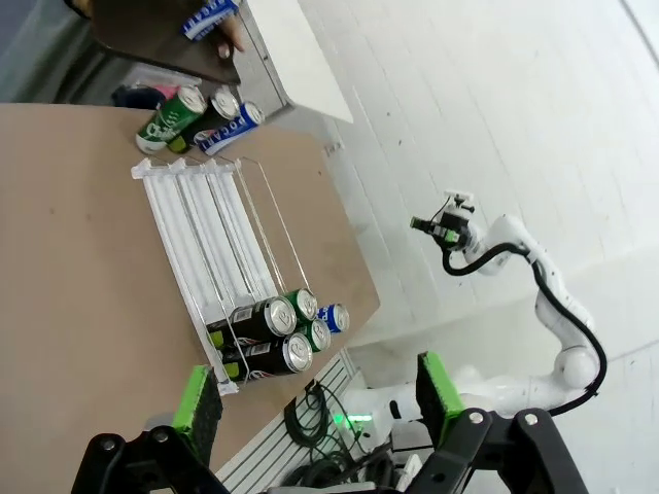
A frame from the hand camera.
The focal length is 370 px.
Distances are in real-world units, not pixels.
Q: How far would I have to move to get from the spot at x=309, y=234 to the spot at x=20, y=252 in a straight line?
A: About 66.1 centimeters.
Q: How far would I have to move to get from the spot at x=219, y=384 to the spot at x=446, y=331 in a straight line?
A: About 171.5 centimeters.
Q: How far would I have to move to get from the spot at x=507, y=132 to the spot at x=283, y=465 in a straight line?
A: About 177.8 centimeters.
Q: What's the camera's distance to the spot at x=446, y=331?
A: About 201.2 centimeters.
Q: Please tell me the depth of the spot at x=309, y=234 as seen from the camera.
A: About 91.2 centimeters.
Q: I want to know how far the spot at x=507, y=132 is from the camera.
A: About 170.8 centimeters.
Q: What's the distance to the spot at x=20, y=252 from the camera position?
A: About 33.3 centimeters.
